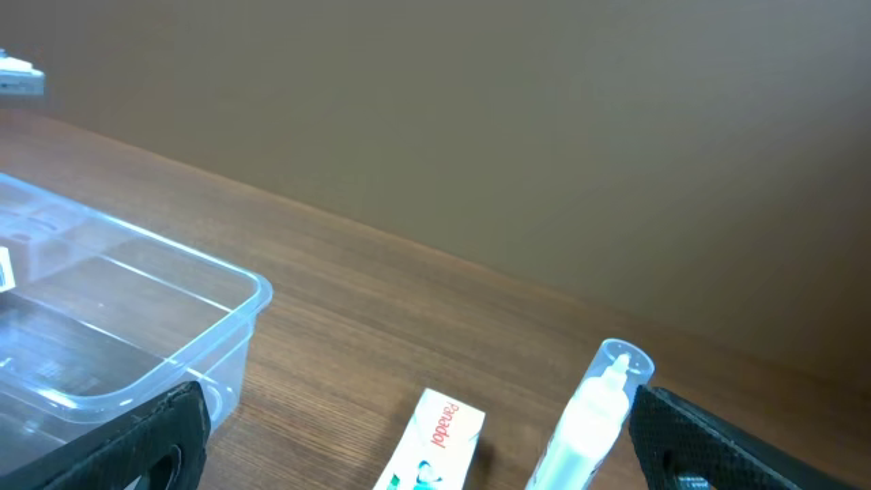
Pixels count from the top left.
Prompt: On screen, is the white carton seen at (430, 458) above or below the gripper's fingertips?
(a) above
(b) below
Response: b

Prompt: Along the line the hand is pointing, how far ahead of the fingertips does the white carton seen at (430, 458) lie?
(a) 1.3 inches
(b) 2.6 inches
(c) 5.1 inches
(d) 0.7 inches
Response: c

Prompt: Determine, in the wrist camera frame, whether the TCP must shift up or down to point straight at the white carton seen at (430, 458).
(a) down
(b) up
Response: a

